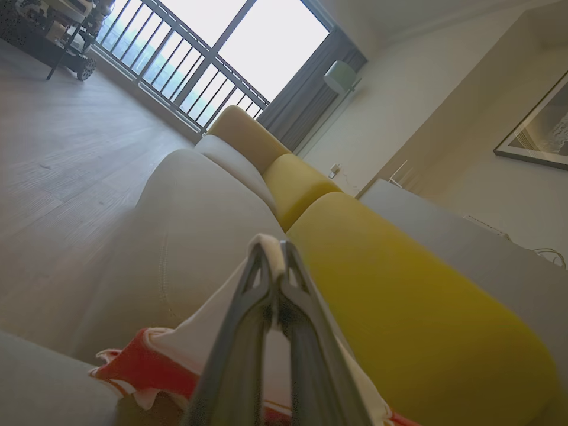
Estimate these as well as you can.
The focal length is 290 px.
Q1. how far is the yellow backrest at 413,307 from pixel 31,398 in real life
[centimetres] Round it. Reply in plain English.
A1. The straight-line distance between pixel 31,398 and the yellow backrest at 413,307 is 78 cm.

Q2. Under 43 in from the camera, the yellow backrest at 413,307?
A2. Yes.

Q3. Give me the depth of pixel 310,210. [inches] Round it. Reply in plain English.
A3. The depth of pixel 310,210 is 62 in.

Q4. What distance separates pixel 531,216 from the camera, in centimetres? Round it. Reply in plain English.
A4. Pixel 531,216 lies at roughly 127 cm from the camera.

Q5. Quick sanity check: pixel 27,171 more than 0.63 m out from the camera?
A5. Yes.

